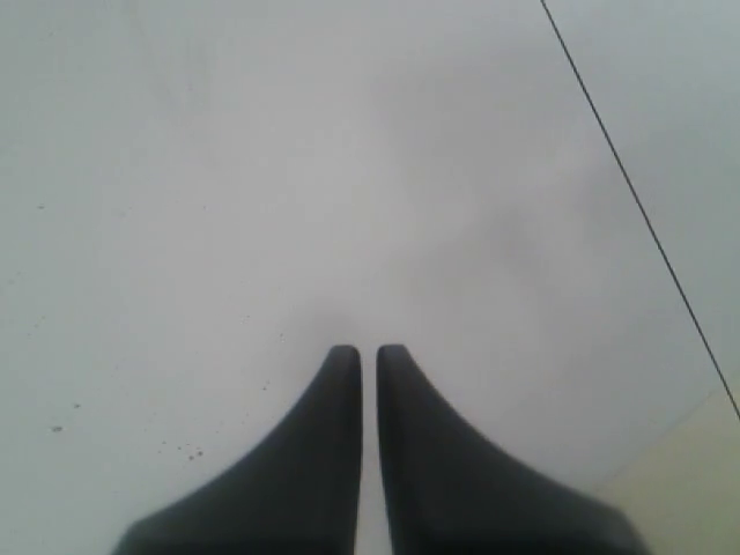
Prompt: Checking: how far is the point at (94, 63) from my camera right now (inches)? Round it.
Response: About 24 in.

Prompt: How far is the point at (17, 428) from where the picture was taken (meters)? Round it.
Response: About 0.55 m.

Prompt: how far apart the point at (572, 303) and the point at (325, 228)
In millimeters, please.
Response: About 362 mm.

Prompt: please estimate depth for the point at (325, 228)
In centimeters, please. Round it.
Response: About 66 cm.

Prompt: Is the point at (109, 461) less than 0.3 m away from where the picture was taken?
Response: Nope.

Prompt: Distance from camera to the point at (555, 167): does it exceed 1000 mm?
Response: Nope.

